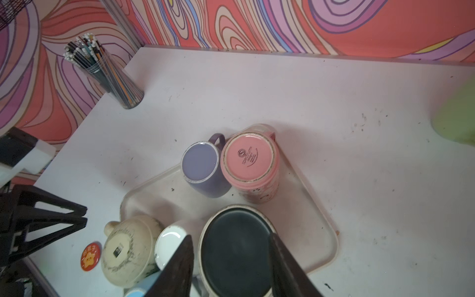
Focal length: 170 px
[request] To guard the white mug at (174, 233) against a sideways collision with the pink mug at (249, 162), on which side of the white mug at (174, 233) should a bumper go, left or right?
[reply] Right
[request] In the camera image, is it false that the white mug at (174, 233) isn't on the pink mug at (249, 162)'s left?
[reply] Yes
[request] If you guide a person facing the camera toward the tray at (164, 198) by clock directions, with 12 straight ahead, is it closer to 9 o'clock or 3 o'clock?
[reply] 3 o'clock
